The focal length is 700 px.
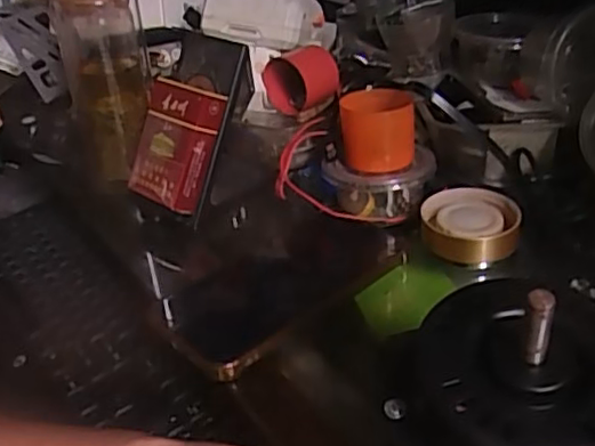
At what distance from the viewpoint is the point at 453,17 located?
56.6 cm

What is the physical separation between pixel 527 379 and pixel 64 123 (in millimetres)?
494

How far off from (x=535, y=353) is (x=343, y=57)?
1.138 feet

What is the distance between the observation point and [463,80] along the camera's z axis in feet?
1.792

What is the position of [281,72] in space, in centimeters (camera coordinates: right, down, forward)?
(-1.2, -11.6, 53.3)

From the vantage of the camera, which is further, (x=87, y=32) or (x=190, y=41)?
(x=87, y=32)

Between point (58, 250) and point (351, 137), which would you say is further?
point (58, 250)

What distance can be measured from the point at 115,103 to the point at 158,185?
0.093 m

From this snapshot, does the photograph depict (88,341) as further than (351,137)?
Yes

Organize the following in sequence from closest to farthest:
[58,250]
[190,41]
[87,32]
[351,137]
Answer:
[351,137], [190,41], [87,32], [58,250]

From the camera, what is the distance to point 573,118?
494 millimetres

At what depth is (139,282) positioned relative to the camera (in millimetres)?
631

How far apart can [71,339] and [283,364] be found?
255 millimetres

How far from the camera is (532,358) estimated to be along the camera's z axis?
27.3 centimetres

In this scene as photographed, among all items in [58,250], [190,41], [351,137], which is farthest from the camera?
[58,250]

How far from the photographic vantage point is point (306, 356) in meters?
0.410

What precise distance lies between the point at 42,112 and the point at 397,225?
35.4 centimetres

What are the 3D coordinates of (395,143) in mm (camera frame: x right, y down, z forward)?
(69, -57, 493)

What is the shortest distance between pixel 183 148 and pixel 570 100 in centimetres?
27.9

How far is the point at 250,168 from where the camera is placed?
575 millimetres

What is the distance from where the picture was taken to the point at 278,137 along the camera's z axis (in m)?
0.543

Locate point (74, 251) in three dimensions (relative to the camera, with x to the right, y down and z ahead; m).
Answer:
(-0.223, 0.028, 0.705)

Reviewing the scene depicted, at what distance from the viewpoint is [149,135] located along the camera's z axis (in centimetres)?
52.4
